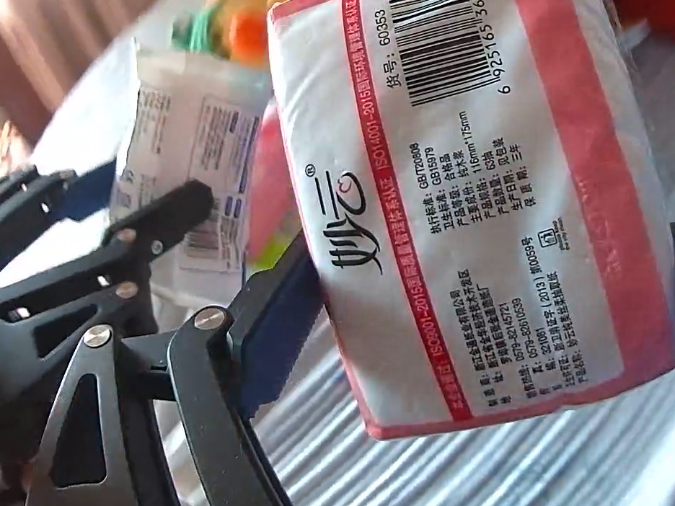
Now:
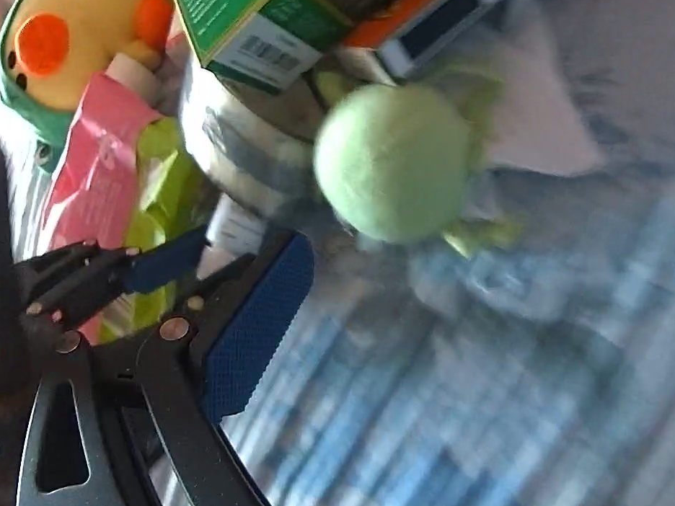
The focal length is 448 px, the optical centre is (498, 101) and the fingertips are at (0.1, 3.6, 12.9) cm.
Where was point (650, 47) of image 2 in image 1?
[673, 121]
